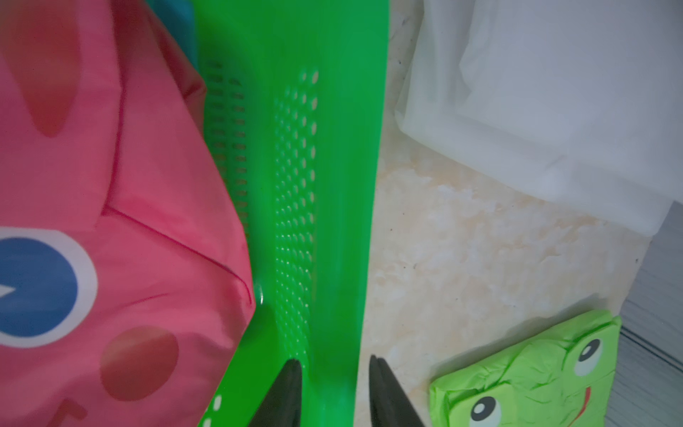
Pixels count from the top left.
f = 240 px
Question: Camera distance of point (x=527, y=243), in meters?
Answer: approx. 0.231 meters

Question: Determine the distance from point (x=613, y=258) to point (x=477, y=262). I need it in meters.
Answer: approx. 0.184 meters

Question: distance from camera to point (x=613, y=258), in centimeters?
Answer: approx. 26.7 centimeters

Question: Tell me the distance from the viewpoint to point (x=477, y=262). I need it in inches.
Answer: approx. 8.7 inches

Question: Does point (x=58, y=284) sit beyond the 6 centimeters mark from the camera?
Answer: yes

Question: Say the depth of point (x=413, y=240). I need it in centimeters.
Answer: approx. 19.9 centimeters

